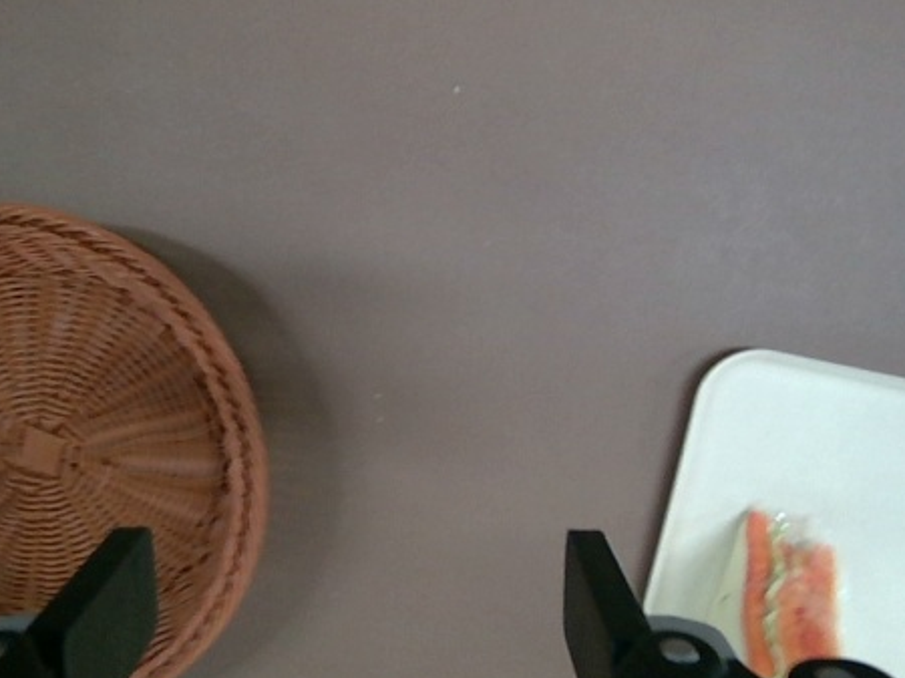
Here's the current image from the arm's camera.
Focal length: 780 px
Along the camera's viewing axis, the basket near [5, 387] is 464 mm out.
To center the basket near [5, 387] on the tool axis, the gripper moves 237 mm left and 52 mm down.
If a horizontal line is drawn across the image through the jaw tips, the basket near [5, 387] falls above it.
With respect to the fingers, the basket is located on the left.
